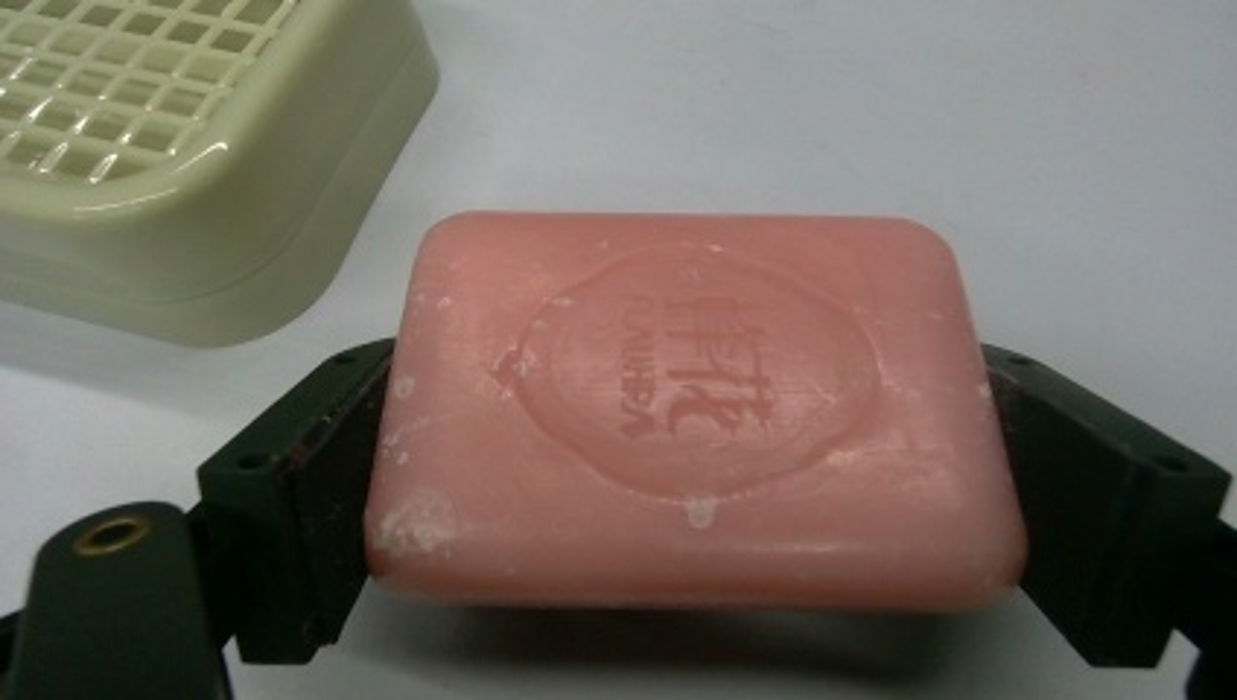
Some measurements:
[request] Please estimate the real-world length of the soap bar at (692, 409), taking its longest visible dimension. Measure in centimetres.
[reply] 6.8 cm
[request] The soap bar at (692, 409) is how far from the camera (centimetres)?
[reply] 6.9 cm
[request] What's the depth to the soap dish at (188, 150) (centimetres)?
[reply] 8.9 cm
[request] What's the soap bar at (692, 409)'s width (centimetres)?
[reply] 4.6 cm
